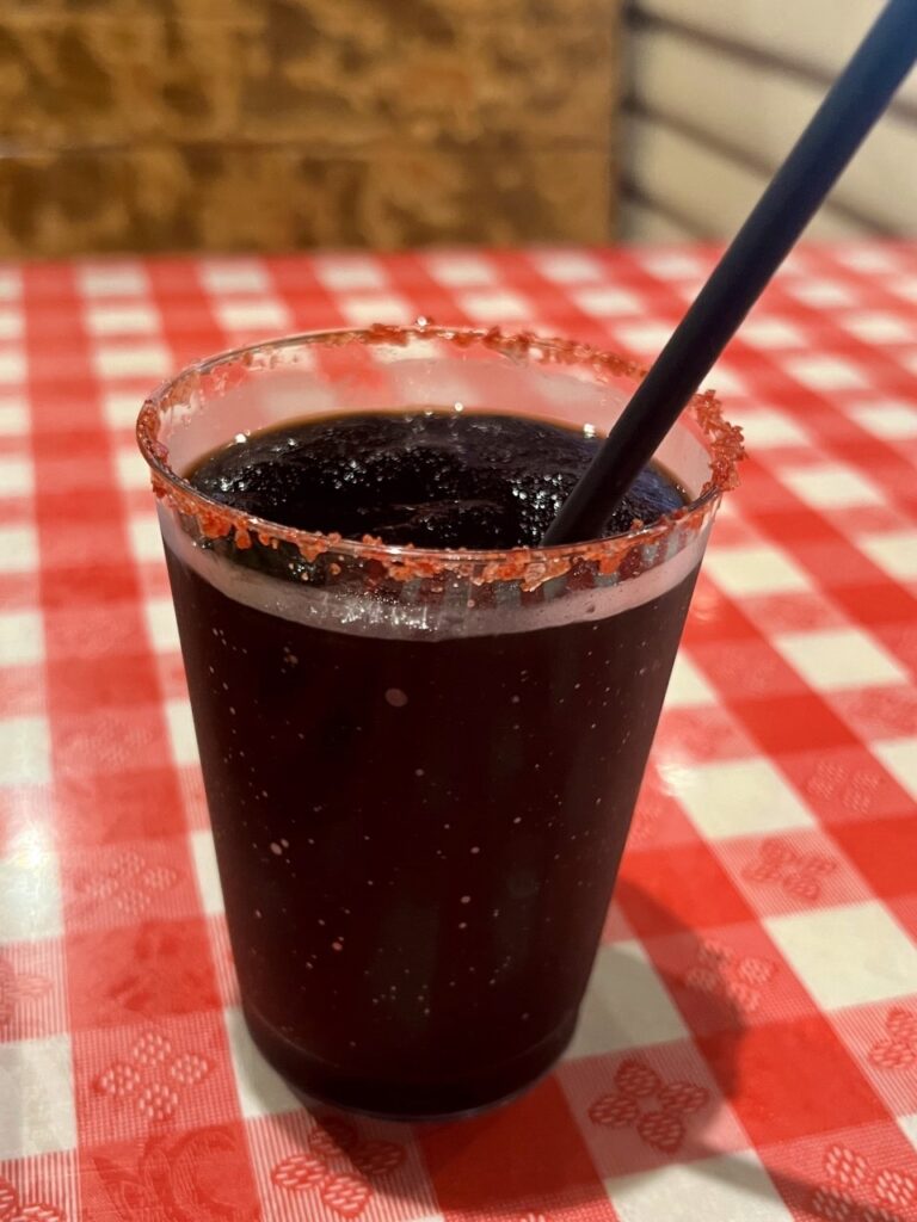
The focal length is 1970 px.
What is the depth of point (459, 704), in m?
0.30
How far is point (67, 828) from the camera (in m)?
0.41
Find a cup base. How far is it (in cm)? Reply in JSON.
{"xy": [406, 1092], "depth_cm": 34.5}
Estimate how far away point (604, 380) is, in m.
0.36
